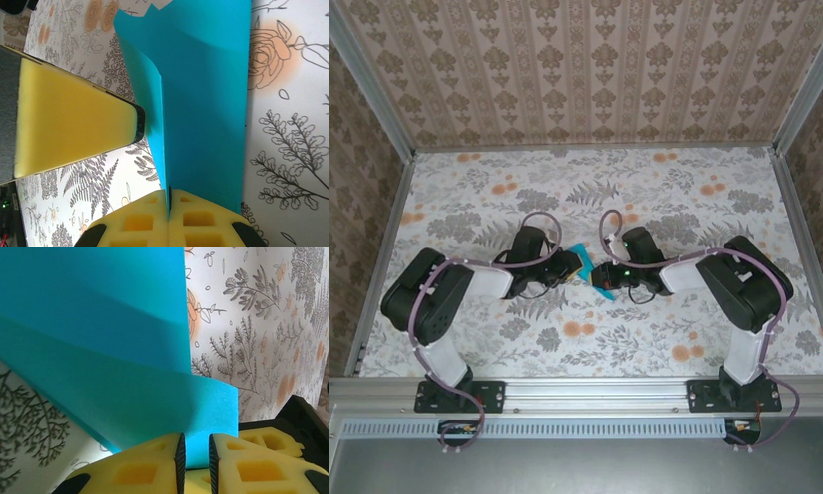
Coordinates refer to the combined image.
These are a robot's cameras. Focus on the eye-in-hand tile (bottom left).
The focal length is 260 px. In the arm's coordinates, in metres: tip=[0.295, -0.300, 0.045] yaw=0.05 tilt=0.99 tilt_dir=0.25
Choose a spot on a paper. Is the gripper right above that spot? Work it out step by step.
Paper: at (91, 323)
Spot straight below the gripper: (186, 440)
Offset right in the picture ~ -0.019 m
Offset up in the picture ~ 0.046 m
Picture right, in the arm's axes = (cos(yaw), sin(yaw)) = (cos(0.05), sin(0.05)) = (0.999, 0.050)
Picture up, in the arm's axes = (-sin(yaw), cos(yaw)) = (-0.050, 0.999)
Move = offset right * picture right + offset up * picture up = -0.019 * (0.999, 0.050) + 0.046 * (-0.050, 0.999) = (-0.021, 0.045) m
Target = tip + move = (0.295, -0.300) + (-0.021, 0.045) = (0.274, -0.255) m
Length of the move = sqrt((-0.021)**2 + 0.045**2) = 0.050 m
Lined up (within 0.02 m)? 0.050 >= 0.02, so no
